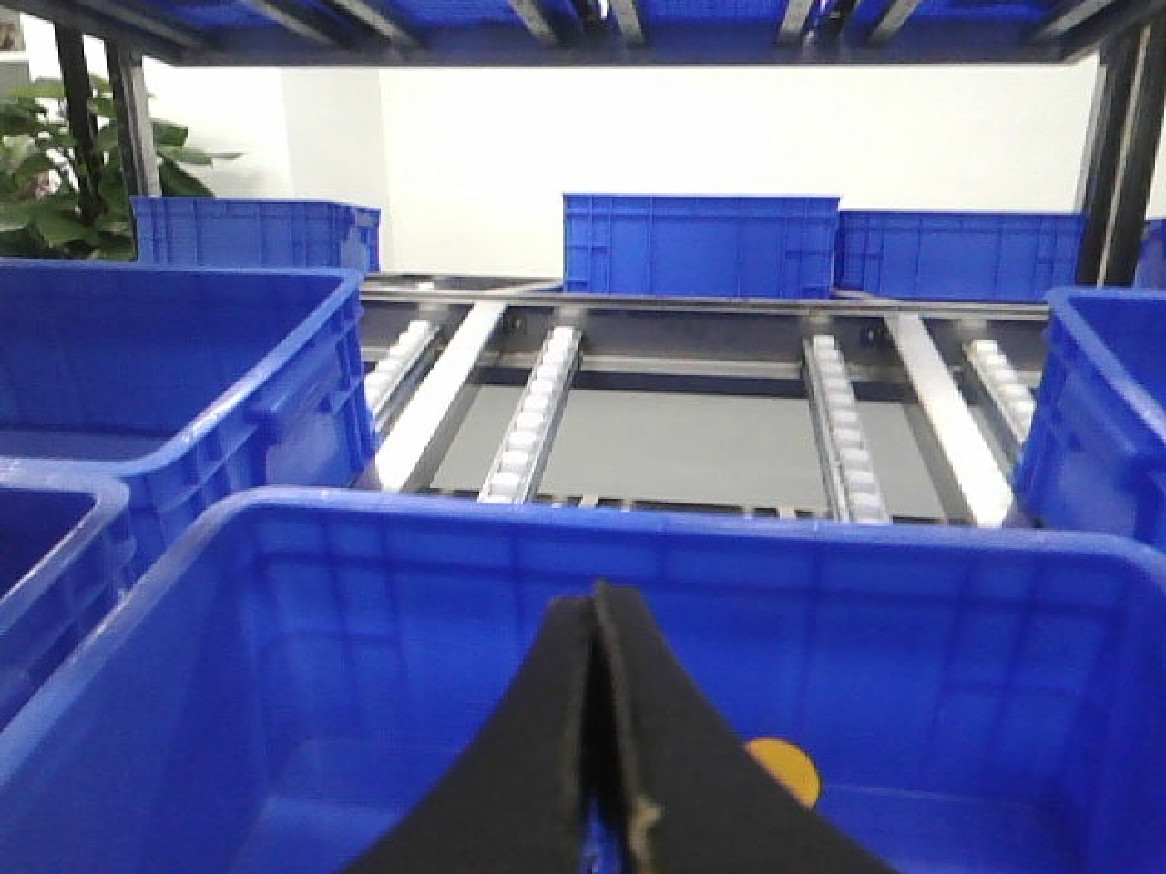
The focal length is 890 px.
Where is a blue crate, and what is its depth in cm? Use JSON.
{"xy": [685, 246], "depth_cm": 129.7}
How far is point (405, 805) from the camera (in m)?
0.450
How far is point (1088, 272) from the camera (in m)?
1.569
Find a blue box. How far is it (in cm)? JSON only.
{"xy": [917, 255], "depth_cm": 151.4}
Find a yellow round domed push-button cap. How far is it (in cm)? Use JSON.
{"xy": [787, 763], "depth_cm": 37.7}
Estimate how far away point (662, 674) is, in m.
0.091
